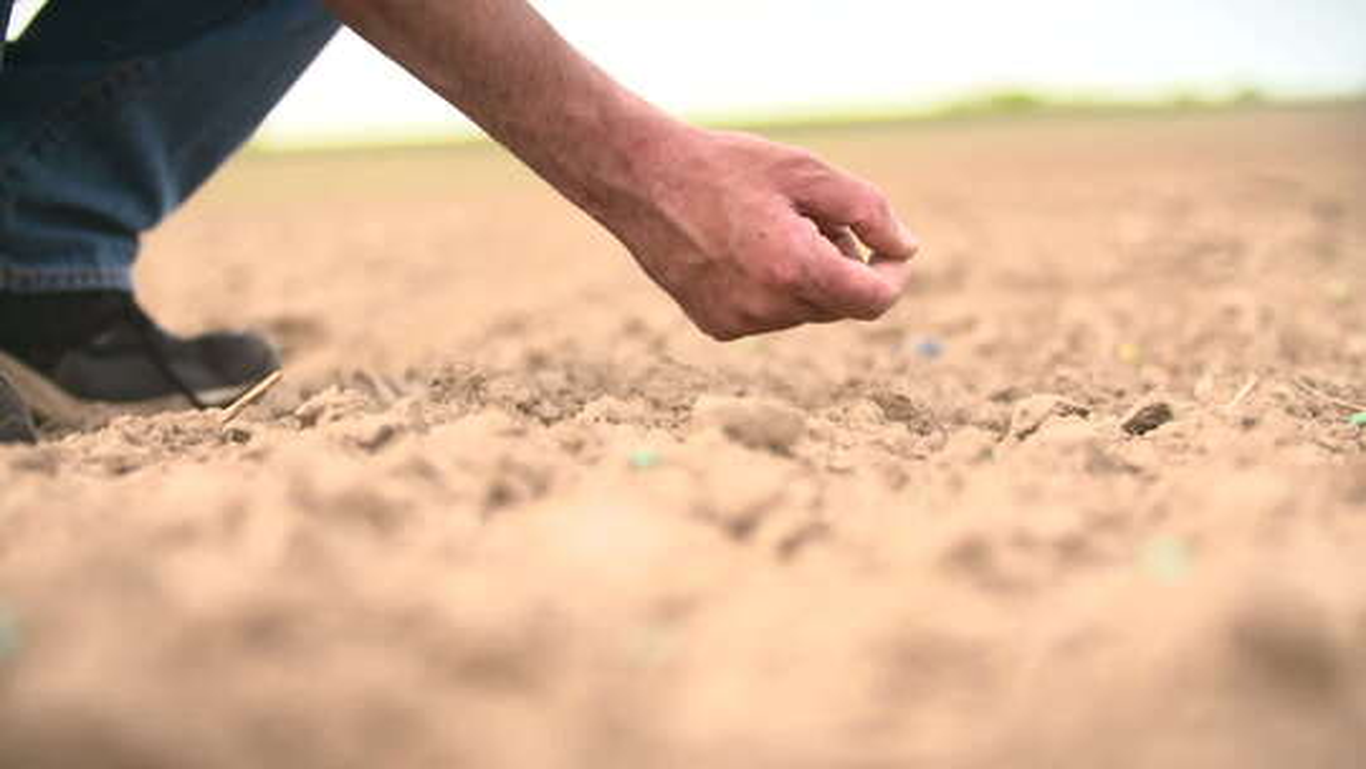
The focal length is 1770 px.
Relative to the spot at column 254, row 615, the small rock @ column 752, row 421 is further back by 151 millimetres.
Seen from the camera, the pebble @ column 1040, row 413 lies at a depth of 778 millimetres.
Along the camera's viewing axis, the spot at column 815, row 294 is 784 millimetres out.
distance from the pebble @ column 1040, row 413 to the small rock @ column 752, row 421 is roughly 160 millimetres
The actual distance between the spot at column 598, row 522 and the spot at column 815, row 294 is close to 232 millimetres.
Judging by eye, the spot at column 598, row 522 is 586 millimetres from the camera.
Looking through the camera, the spot at column 276, row 631 is about 535 millimetres away.
The actual distance between the spot at column 276, row 631 and the spot at column 254, row 615 is close to 8 millimetres.
